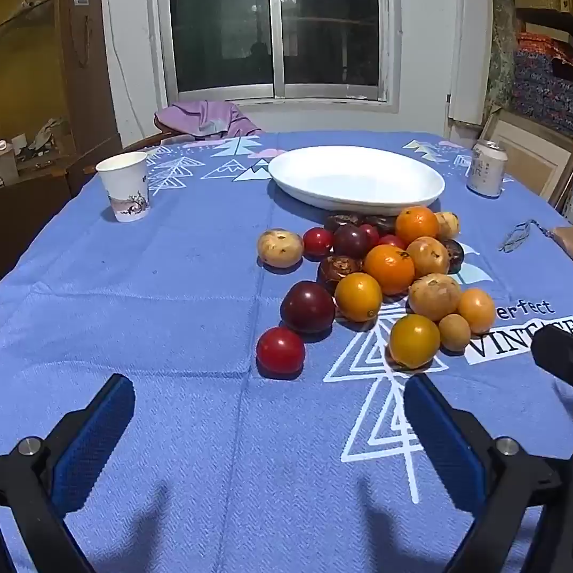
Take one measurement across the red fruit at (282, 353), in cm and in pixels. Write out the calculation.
Real size ≈ 3.3 cm
Edges: (255, 353), (305, 353)
Size in the image = 305 - 255 = 50 px
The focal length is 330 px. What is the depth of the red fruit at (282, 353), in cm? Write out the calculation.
Distance = focal length * real size / size in the image = 330 * 3.3 / 50 = 21.8 cm
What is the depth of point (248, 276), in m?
0.309
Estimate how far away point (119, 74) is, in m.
1.196
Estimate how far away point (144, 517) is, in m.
0.139
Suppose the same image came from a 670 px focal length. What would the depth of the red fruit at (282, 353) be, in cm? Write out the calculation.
Distance = focal length * real size / size in the image = 670 * 3.3 / 50 = 44.2 cm
